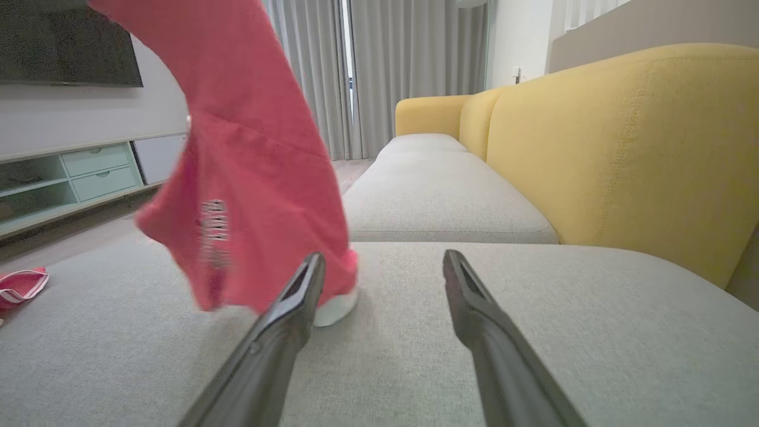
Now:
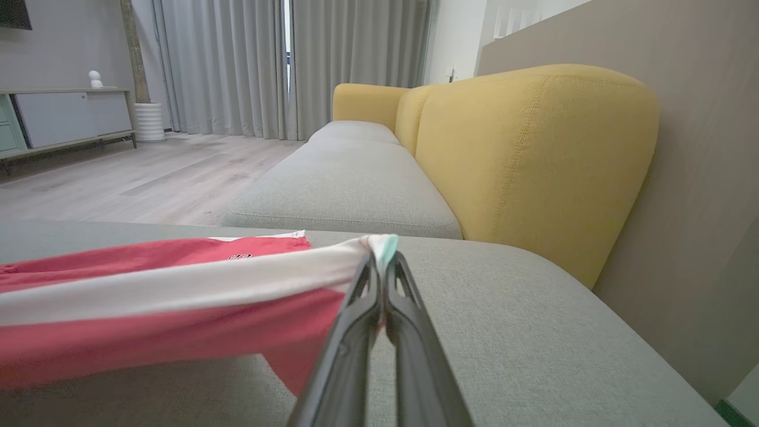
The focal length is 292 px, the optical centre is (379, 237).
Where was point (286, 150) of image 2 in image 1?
[354, 168]
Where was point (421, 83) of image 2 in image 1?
[483, 88]
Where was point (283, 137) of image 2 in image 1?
[349, 157]
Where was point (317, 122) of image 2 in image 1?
[379, 140]
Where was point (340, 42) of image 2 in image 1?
[398, 61]
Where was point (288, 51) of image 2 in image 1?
[350, 77]
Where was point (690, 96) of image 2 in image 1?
out of view
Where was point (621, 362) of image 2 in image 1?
out of view
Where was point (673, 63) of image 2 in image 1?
out of view
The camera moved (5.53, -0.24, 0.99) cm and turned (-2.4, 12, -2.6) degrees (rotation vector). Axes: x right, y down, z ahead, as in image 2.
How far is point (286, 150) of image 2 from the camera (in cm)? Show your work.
Same point in image 1: (354, 168)
Lens distortion: small
Corrected for the turn = (354, 168) rotated by (2.4, -12, 2.6) degrees = (293, 149)
Disparity in x = 293 - 286 = 7 px, too small to triangulate
Depth ≈ 289.3 cm
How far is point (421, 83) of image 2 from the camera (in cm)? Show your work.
Same point in image 1: (483, 88)
Lens distortion: small
Corrected for the turn = (483, 88) rotated by (2.4, -12, 2.6) degrees = (426, 84)
Disparity in x = 426 - 421 = 5 px, too small to triangulate
Depth ≈ 335.6 cm
